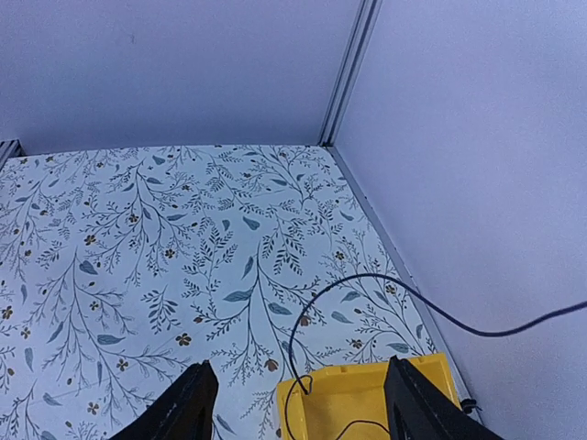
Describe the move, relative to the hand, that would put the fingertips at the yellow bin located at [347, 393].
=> right: 5.9 centimetres, down: 22.9 centimetres, forward: 13.9 centimetres
